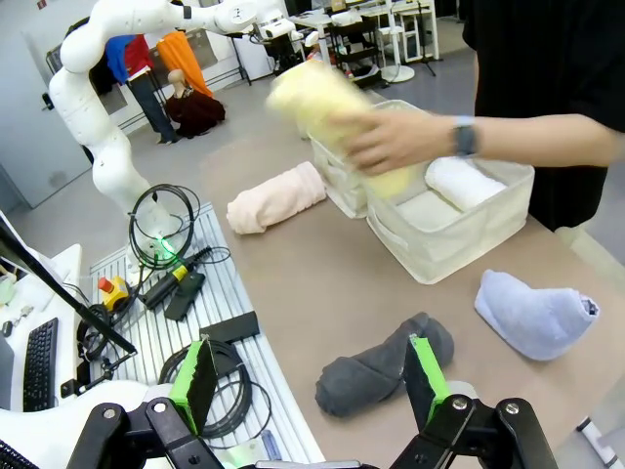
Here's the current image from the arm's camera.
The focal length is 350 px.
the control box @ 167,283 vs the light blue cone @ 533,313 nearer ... the light blue cone
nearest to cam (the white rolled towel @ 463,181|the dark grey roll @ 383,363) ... the dark grey roll
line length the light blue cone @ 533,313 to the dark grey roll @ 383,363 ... 22.2 cm
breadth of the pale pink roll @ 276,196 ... 9.4 cm
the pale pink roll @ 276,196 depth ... 76.6 cm
